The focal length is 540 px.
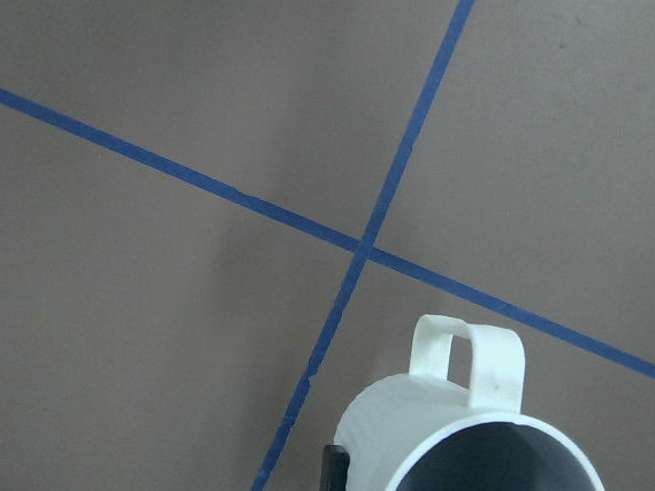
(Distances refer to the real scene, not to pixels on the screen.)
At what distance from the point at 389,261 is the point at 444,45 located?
0.512 feet

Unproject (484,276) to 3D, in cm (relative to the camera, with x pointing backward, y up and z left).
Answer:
(-38.9, -2.3, -11.3)

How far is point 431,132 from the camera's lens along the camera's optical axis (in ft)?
1.252

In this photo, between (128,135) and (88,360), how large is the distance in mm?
165

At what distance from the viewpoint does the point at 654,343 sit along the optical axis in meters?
0.395

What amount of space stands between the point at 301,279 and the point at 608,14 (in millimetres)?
286

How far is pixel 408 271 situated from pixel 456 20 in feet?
0.588

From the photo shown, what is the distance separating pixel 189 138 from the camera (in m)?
0.377

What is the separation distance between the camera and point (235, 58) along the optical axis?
375mm

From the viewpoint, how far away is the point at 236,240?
382 mm

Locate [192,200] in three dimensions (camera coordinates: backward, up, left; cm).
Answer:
(-38.0, 3.2, 9.6)

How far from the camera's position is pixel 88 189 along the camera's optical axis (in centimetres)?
37.7

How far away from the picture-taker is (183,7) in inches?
14.64

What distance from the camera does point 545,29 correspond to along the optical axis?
14.94 inches

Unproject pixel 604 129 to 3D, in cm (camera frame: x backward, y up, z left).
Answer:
(-38.5, 8.3, -19.7)

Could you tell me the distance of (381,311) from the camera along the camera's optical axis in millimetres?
388

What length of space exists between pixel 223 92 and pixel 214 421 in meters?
0.237

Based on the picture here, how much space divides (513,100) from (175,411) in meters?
0.330
